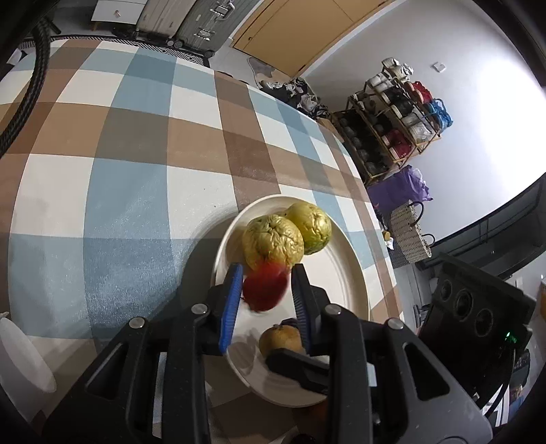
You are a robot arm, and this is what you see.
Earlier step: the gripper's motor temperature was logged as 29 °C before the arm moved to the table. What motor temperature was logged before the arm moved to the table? The logged motor temperature was 29 °C.
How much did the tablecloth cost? Can't tell from the photo
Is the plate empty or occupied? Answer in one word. Occupied
need distance the checked tablecloth at pixel (136, 153) to the brown fruit at pixel (281, 338)
Give it in cm. No need to be exact. 18
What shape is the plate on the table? Round or oval
